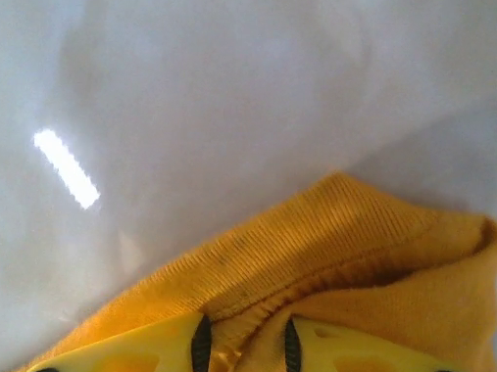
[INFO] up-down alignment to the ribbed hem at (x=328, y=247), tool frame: Up by 0.9 inches.
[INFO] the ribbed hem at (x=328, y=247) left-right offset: Right by 0.7 inches.
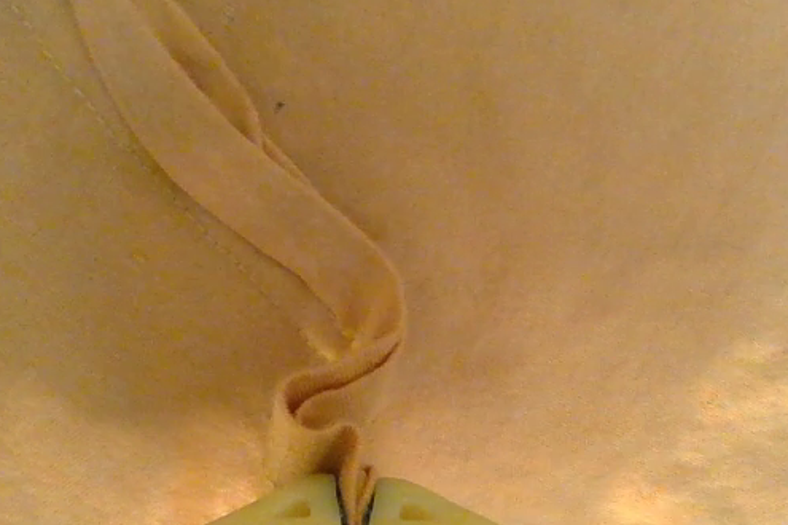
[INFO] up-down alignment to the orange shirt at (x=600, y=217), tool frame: Up by 1.3 inches.
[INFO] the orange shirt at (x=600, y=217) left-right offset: Right by 1.7 inches.
